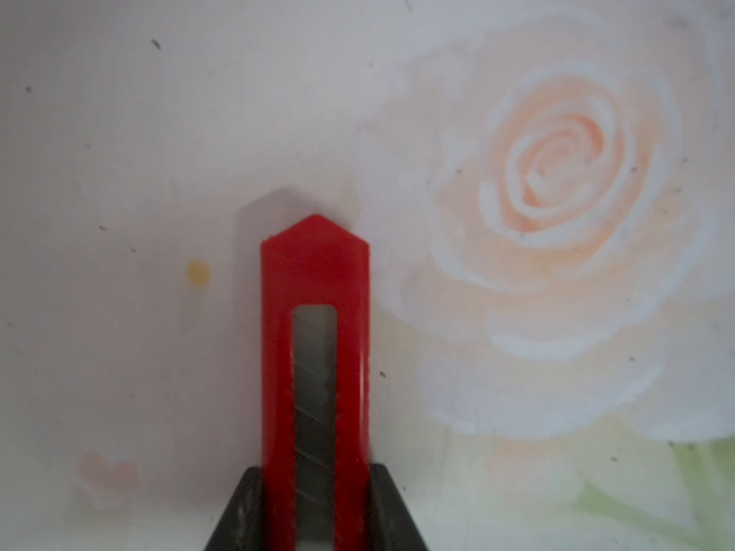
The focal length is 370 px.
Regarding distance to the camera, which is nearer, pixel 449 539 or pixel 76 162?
pixel 76 162

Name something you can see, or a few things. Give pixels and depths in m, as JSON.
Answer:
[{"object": "red plastic art knife", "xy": [315, 282], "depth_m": 0.081}]

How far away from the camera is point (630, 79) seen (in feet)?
0.295

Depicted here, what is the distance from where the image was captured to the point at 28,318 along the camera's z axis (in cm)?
8.2

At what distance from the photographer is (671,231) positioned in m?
0.096

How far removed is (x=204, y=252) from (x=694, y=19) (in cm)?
11.7

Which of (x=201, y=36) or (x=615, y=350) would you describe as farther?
(x=615, y=350)

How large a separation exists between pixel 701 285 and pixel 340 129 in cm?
9.1

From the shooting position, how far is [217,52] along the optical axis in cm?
7.9

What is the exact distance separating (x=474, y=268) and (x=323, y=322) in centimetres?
3.8

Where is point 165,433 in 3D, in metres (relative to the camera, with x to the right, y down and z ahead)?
(-0.053, 0.039, 0.089)

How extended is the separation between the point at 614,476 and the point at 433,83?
0.102 meters

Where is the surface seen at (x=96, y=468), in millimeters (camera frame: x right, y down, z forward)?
(-72, 48, 89)

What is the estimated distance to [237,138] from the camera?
8.2 centimetres

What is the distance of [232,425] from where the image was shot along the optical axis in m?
0.091

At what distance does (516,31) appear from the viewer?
0.282ft

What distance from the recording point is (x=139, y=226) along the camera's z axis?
0.268 feet
